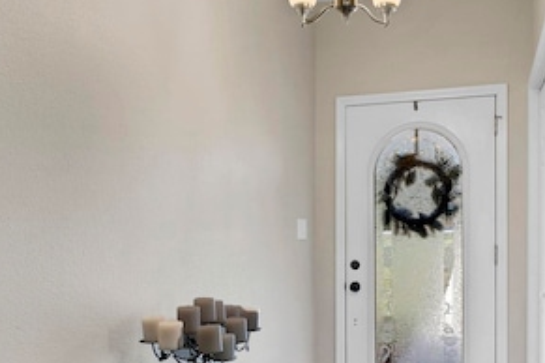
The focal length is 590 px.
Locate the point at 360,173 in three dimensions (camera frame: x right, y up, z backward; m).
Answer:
(0.56, 0.04, -3.74)

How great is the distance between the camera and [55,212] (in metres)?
1.53

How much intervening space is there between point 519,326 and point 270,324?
1515 mm

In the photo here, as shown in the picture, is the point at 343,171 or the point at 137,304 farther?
the point at 343,171

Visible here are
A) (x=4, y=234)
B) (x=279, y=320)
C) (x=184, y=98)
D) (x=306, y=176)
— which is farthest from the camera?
(x=306, y=176)

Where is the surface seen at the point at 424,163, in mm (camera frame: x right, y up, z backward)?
(929, 99, -3629)

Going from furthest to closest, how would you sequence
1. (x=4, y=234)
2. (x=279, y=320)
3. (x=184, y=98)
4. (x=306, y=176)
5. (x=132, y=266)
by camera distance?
(x=306, y=176) → (x=279, y=320) → (x=184, y=98) → (x=132, y=266) → (x=4, y=234)

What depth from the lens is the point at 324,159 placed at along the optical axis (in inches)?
150

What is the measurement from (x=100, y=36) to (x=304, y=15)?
884mm

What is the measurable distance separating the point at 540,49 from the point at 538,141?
27.6 inches

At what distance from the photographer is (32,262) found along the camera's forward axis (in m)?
1.44

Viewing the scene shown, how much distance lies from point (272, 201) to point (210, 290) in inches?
33.5

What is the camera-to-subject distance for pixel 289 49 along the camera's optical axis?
3.42 metres

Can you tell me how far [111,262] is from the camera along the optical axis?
5.74 feet

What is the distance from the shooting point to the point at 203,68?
2.40 metres

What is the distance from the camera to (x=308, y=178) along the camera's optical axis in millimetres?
3691

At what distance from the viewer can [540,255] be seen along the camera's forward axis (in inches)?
124

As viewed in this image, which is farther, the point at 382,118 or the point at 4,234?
the point at 382,118

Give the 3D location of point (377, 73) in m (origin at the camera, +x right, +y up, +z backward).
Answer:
(0.65, 0.65, -3.73)

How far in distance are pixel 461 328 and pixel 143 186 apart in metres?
2.34

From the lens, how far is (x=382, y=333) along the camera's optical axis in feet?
11.8

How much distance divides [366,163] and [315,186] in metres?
0.35

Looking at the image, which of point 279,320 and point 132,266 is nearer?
point 132,266
